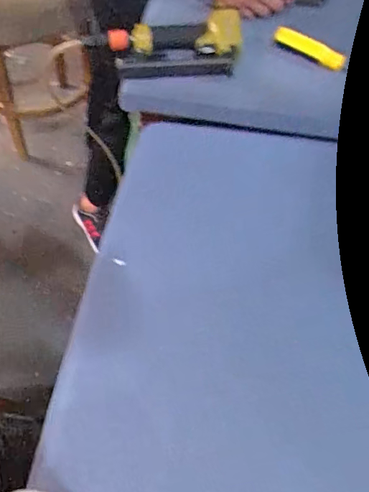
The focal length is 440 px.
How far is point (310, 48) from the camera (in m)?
0.672
